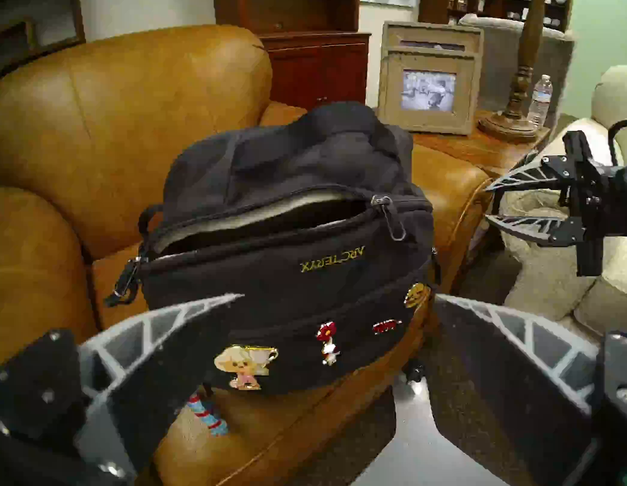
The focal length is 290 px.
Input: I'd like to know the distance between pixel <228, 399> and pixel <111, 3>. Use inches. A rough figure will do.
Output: Looks like 71in.
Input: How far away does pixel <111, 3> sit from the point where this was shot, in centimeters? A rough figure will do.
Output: Depth: 114cm.
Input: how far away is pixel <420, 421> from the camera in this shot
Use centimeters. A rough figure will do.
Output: About 72cm.
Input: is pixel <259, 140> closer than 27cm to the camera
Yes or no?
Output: yes
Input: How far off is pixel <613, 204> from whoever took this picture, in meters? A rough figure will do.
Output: Looks like 0.20m.
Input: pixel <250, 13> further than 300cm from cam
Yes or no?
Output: no
